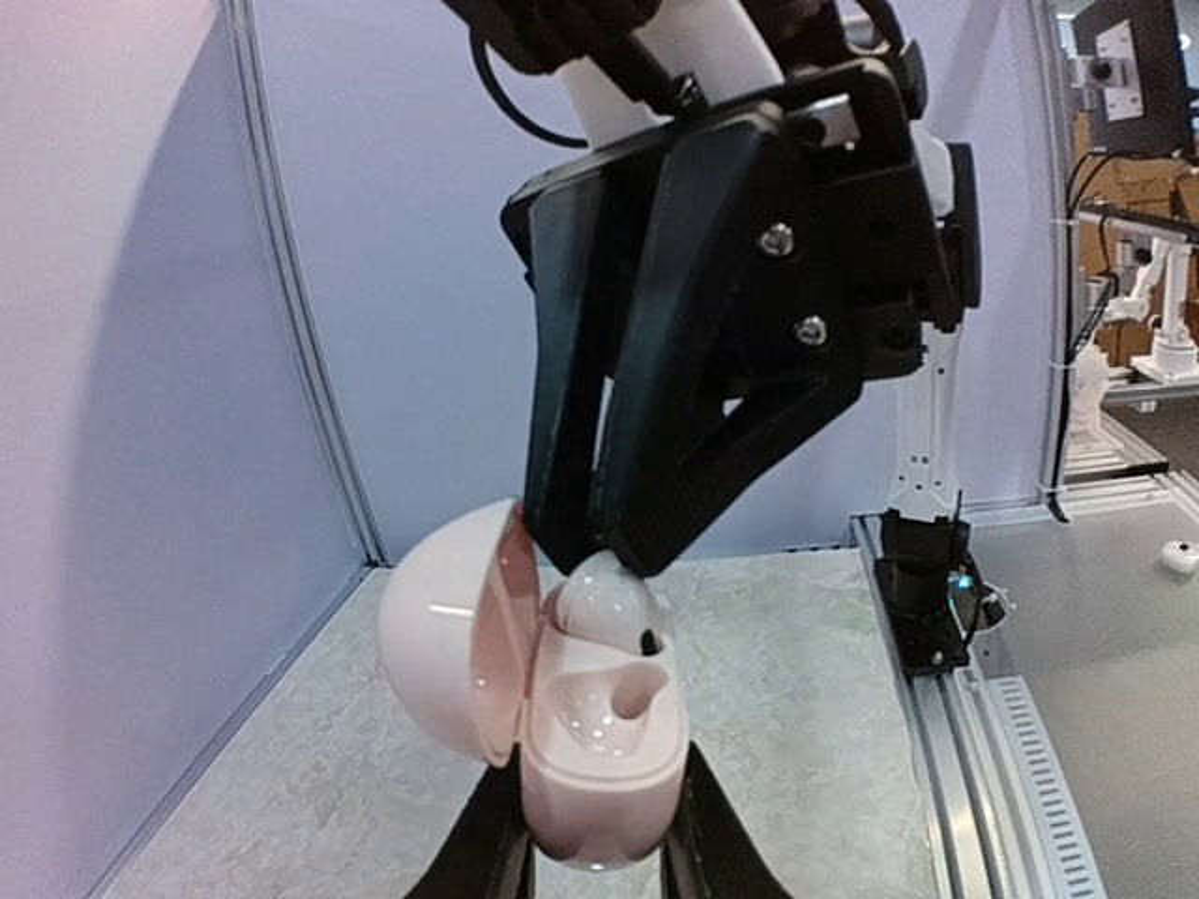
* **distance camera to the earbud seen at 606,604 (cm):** 8.6
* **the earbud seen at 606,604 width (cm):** 1.1
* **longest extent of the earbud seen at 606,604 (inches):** 0.6
